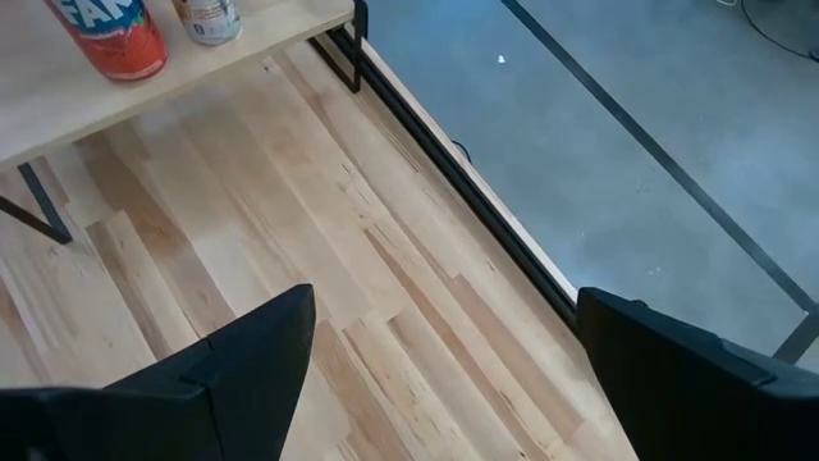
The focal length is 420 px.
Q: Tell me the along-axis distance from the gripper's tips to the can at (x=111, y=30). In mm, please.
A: Approximately 281 millimetres.
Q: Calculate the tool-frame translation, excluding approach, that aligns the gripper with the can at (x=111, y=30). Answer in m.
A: The gripper should go 0.27 metres left and 0.09 metres up.
